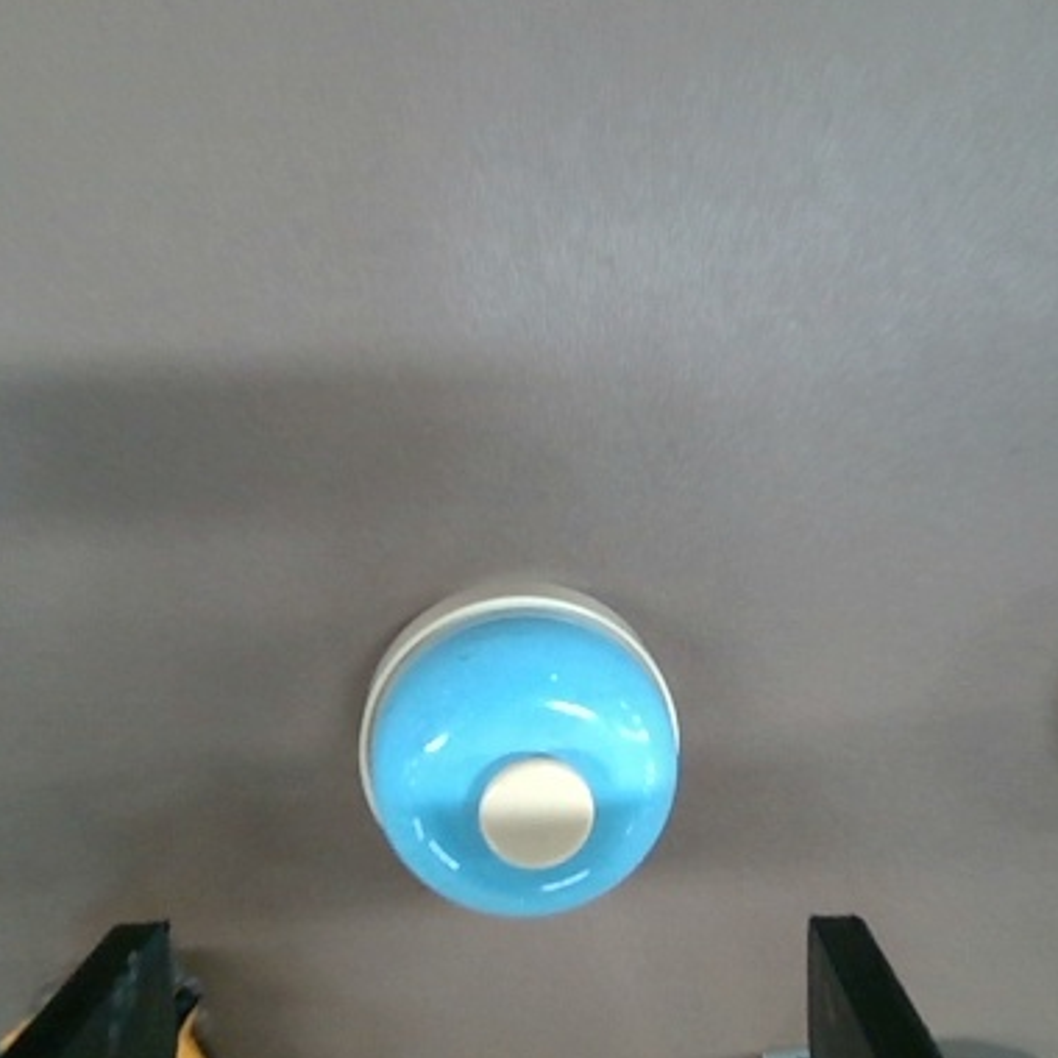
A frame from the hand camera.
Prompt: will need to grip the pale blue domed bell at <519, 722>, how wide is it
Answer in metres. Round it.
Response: 0.06 m.

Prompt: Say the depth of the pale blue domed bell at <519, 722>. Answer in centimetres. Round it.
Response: 19 cm.

